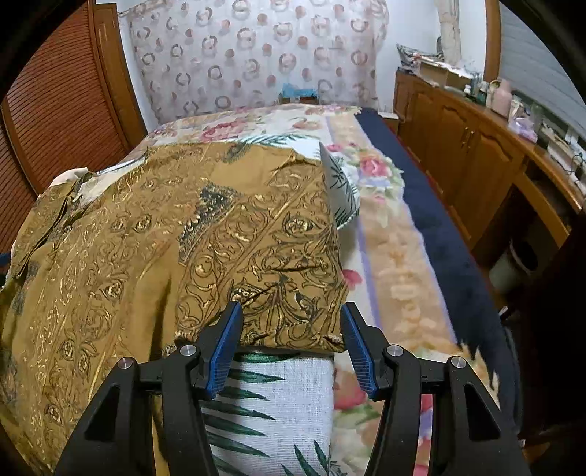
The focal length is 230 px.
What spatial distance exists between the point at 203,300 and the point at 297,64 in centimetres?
203.3

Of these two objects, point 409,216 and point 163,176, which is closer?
point 163,176

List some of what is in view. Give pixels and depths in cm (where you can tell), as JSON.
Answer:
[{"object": "floral bedspread", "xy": [384, 227], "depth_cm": 43.4}, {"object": "wooden cabinet", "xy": [476, 154], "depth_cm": 80.0}, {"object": "leaf-print towel", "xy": [274, 395]}]

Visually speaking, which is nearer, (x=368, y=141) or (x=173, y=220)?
(x=173, y=220)

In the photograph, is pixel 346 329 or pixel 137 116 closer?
pixel 346 329

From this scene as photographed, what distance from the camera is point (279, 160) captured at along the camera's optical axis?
18.3 cm

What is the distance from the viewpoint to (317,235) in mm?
129

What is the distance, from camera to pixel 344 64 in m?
1.37

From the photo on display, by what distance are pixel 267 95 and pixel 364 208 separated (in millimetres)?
1730

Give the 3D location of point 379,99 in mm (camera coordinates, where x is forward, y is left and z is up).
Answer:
(1601, -784, 1363)

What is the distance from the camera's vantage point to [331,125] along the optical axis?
91.0 cm

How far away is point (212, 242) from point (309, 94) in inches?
72.76

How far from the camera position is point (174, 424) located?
41 millimetres

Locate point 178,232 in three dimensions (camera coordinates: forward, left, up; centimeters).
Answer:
(14.0, 7.7, 1.2)

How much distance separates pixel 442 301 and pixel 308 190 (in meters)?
0.32

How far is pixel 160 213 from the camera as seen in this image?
15.7cm

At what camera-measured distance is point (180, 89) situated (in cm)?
146.2

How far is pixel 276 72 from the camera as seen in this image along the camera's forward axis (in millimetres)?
1461
